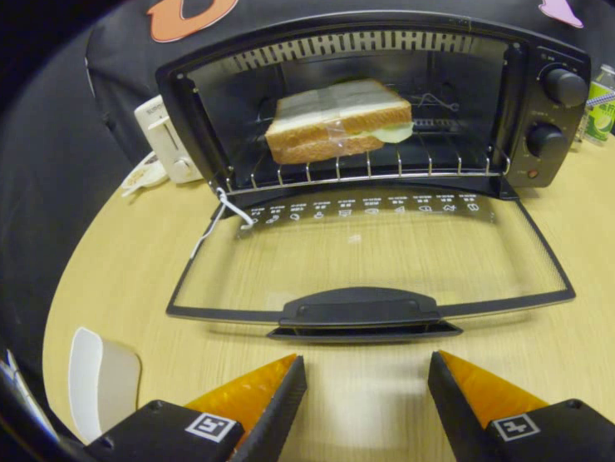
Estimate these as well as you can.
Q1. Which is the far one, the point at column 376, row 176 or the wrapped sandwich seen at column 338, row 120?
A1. The point at column 376, row 176

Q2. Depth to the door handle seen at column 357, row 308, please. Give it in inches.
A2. Around 5.9 inches

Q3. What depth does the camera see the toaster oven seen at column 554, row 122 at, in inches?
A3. Around 5.0 inches

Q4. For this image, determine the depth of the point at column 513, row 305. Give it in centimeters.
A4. Around 11.9 centimeters

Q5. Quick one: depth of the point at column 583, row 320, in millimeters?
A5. Around 106 millimeters

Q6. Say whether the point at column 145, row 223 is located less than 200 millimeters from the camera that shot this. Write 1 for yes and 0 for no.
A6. 0

